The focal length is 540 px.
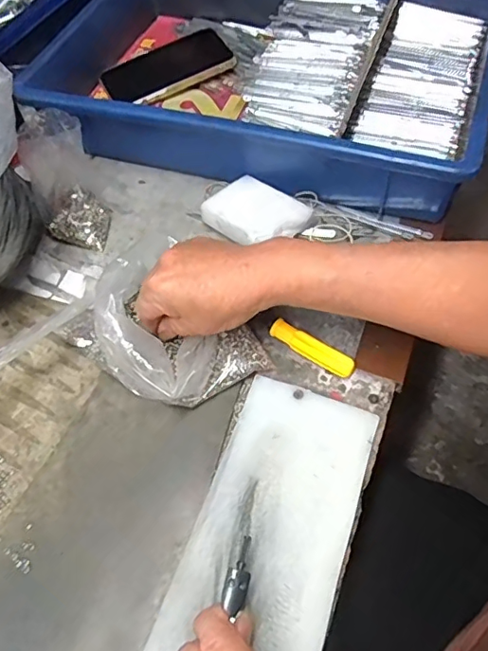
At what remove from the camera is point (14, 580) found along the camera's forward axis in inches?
13.39

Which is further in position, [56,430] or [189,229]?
[189,229]

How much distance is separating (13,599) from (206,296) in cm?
22.2

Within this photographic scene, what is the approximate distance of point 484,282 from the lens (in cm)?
30.9

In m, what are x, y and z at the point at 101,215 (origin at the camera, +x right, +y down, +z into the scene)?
(-0.130, -0.101, 0.491)

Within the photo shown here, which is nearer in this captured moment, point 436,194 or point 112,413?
point 112,413

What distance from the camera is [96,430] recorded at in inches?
15.40

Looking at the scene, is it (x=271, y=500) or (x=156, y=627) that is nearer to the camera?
(x=156, y=627)

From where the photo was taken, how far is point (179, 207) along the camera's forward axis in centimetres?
50.8

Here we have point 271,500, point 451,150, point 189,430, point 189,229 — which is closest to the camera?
point 271,500

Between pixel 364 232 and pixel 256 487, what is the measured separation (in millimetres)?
244

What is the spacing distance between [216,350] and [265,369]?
0.040 metres

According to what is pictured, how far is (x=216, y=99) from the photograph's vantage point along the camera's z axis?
1.921 ft

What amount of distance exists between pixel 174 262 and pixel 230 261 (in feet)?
0.131

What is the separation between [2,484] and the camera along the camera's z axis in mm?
373

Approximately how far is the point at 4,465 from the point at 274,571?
0.656 ft

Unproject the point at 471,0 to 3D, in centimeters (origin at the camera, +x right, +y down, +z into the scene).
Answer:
(23.4, -33.4, 54.2)

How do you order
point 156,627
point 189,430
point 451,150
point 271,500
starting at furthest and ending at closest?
1. point 451,150
2. point 189,430
3. point 271,500
4. point 156,627

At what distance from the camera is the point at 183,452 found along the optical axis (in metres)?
0.376

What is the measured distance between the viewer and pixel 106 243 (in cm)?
48.8

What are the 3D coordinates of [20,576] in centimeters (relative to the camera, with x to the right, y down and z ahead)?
(-14.0, 15.7, 34.1)

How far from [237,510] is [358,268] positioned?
0.172 metres

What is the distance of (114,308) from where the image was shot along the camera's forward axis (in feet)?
1.243
